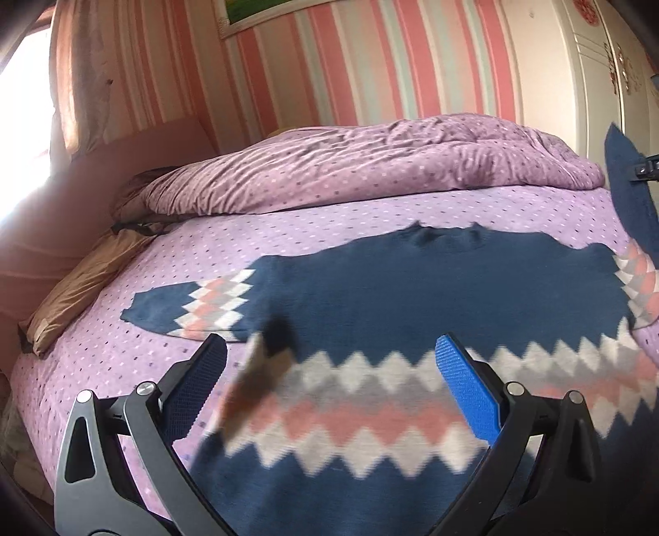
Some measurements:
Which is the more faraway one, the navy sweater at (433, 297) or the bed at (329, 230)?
The bed
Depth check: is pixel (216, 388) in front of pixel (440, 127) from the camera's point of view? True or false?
True
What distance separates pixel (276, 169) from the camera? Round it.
0.72m
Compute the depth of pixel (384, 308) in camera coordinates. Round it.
0.33m
